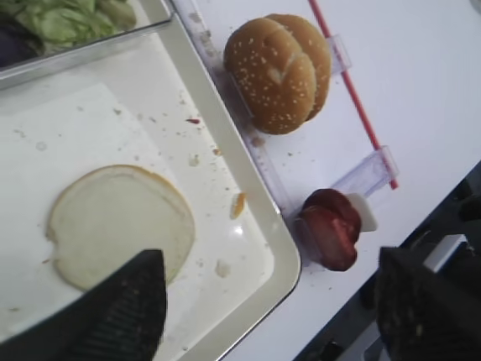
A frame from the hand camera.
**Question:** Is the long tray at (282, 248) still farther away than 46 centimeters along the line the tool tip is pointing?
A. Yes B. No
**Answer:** B

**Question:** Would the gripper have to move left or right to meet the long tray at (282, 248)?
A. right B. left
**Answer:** A

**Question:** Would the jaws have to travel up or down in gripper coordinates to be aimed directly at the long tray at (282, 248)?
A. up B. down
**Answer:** B

